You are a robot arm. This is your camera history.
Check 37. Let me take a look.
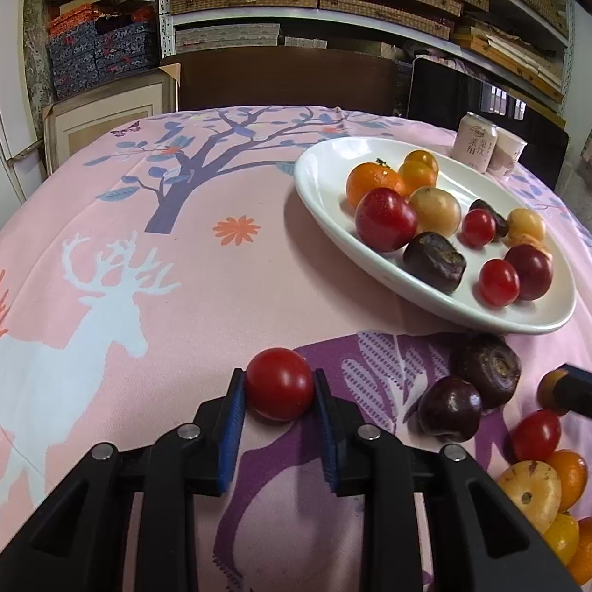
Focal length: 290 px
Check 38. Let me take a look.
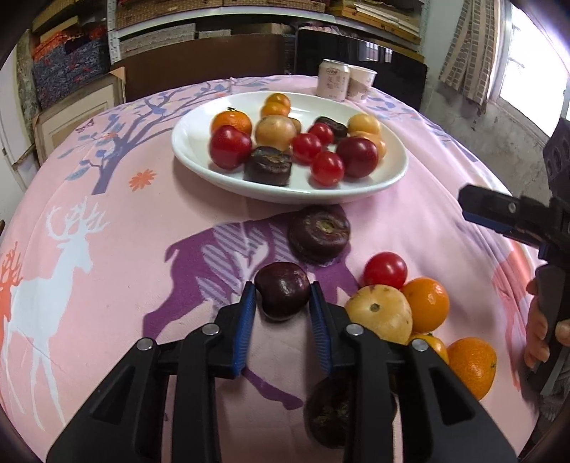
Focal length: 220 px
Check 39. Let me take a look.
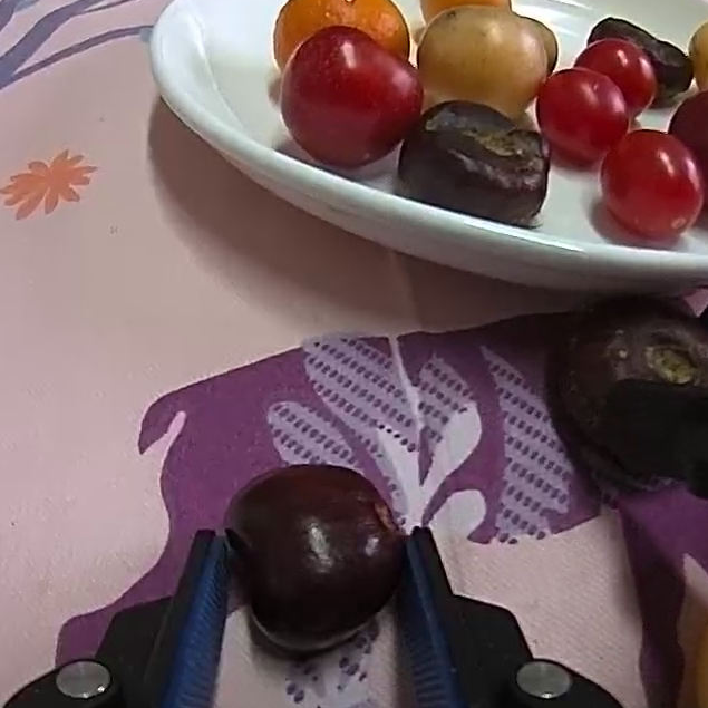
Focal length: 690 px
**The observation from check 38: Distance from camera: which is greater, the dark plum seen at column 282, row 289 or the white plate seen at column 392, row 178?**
the white plate

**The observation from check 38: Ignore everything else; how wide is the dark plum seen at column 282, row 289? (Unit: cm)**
2.7cm

